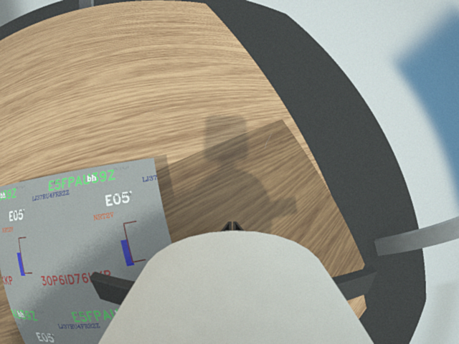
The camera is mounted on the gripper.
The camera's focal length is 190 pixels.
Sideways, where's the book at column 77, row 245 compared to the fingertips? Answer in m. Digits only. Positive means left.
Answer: 0.102
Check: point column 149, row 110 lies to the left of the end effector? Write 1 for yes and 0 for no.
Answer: 1
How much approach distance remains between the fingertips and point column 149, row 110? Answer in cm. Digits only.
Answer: 4.8
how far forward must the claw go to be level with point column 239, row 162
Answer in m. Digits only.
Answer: 0.053
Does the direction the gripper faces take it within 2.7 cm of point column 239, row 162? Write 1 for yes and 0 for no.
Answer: 0
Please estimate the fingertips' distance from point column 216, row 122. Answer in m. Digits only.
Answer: 0.111
